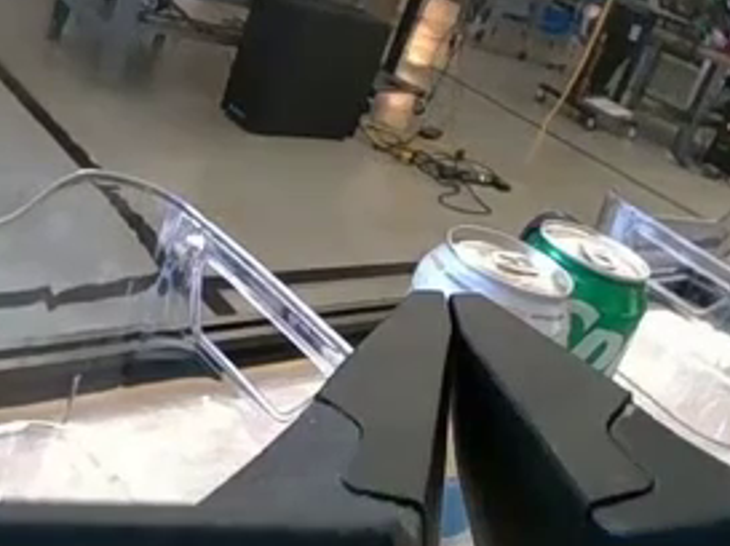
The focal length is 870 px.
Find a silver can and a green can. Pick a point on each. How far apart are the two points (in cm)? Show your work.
Silver can: at (485, 263), depth ≈ 34.1 cm
Green can: at (602, 266), depth ≈ 39.6 cm
Difference in the image plane ≈ 6.1 cm
Depth difference = 39.6 - 34.1 = 5.5 cm
Straight-line distance = sqrt(difference in the image plane^2 + depth difference^2) = sqrt(6.1^2 + 5.5^2) = 8.2 cm
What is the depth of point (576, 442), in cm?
6.7
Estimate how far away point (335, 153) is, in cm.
374.9
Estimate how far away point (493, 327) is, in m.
0.09
